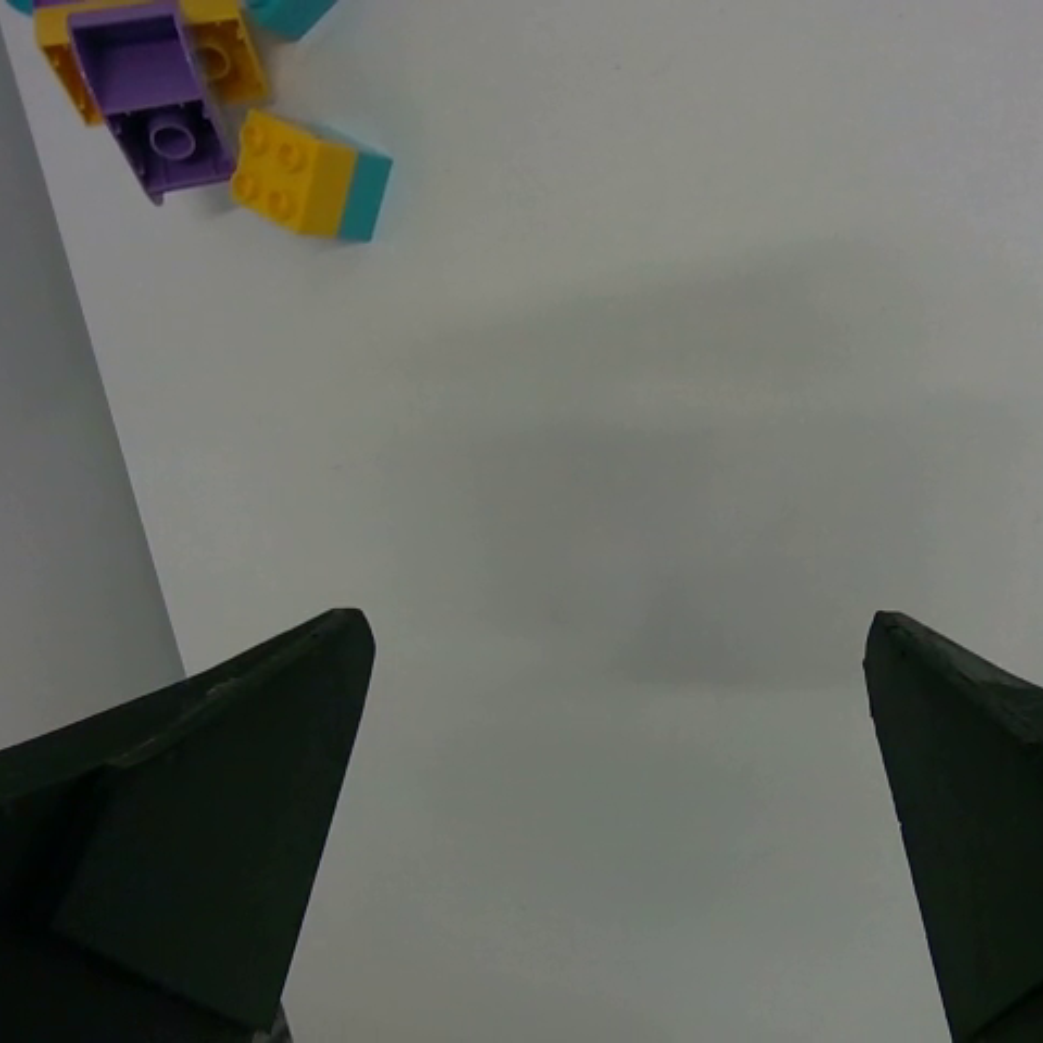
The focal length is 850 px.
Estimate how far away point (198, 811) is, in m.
0.094
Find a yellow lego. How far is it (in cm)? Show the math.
Pixel: (290, 179)
Edge pixels: (274, 222), (308, 132)
Size in pixels = √((308 − 274)² + (222 − 132)²) = 96 px
True size ≈ 3.1 cm
Distance from the camera = focal length × true size ÷ size in pixels = 850 × 3.1 ÷ 96 = 27.4 cm
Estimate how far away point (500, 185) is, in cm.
29.4
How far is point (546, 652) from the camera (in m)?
0.334
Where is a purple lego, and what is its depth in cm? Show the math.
Pixel: (135, 55)
Edge pixels: (102, 115), (202, 78)
Size in pixels = √((202 − 102)² + (115 − 78)²) = 107 px
True size ≈ 3.2 cm
Distance from the camera = focal length × true size ÷ size in pixels = 850 × 3.2 ÷ 107 = 25.4 cm
